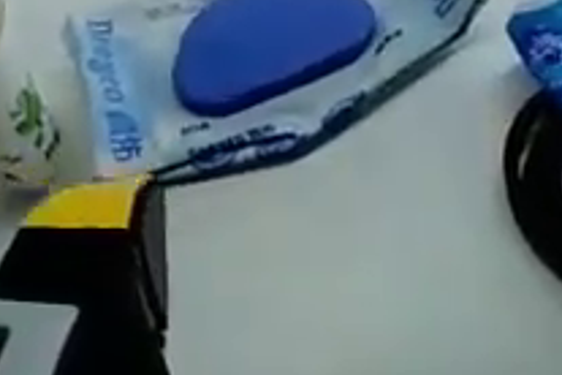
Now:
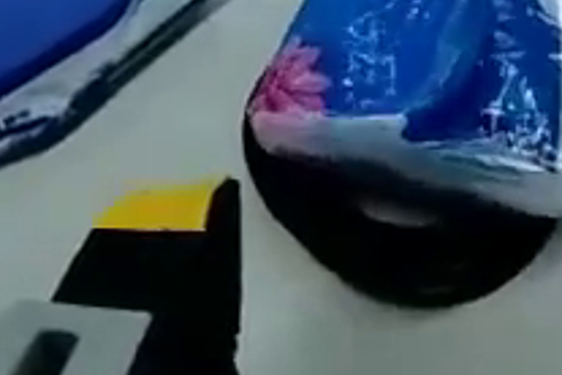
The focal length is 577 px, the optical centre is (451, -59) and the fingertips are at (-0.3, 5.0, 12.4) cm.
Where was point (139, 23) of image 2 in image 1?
[388, 60]
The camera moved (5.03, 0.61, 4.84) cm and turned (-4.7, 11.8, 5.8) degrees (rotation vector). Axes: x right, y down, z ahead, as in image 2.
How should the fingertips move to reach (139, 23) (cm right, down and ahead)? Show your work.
Same point in image 1: (388, 60)
Lens distortion: too large to triangulate
Estimated depth ≈ 21.6 cm
Right of the camera ≈ -13.1 cm
Down from the camera ≈ 3.5 cm
Offset = (right, down, depth) - fingertips = (-13.1, 3.5, 21.6) - (-0.3, 5.0, 12.4) = (-12.8, -1.5, 9.2) cm
Between the fingers? no
